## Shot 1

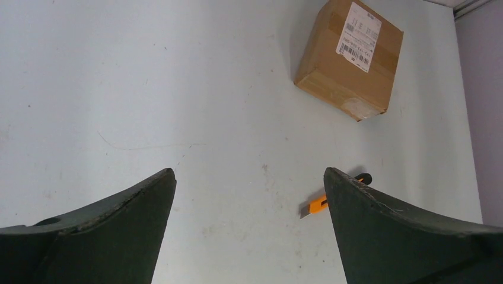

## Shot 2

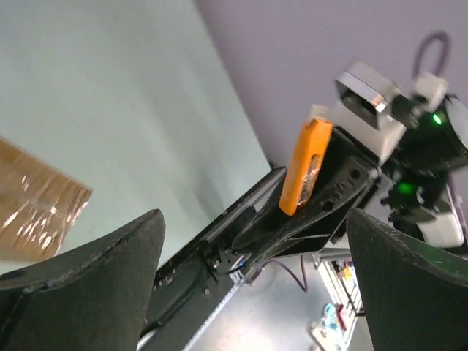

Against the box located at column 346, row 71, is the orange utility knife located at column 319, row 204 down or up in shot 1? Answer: Down
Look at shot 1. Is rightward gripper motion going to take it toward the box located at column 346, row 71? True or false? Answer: True
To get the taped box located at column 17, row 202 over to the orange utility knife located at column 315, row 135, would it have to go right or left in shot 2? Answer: Right
